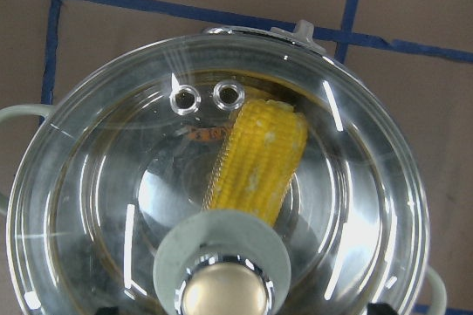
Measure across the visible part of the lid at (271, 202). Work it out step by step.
Physical size ≈ 23.3 cm
Edges: (10, 202), (424, 202)
Size in the image = 424 − 10 = 414 px
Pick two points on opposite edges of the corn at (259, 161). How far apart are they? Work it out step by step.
Physical size ≈ 4.9 cm
Edges: (224, 147), (292, 174)
Size in the image = √((292 − 224)² + (174 − 147)²) = 73 px
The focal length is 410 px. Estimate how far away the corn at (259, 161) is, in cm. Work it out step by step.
Depth = focal length × physical size ÷ size in the image = 410 × 4.9 ÷ 73 = 27.5 cm
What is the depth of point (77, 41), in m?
0.342
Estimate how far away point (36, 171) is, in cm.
22.7
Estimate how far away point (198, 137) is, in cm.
32.5
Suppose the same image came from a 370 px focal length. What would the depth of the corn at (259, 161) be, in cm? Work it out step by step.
Depth = focal length × physical size ÷ size in the image = 370 × 4.9 ÷ 73 = 24.8 cm
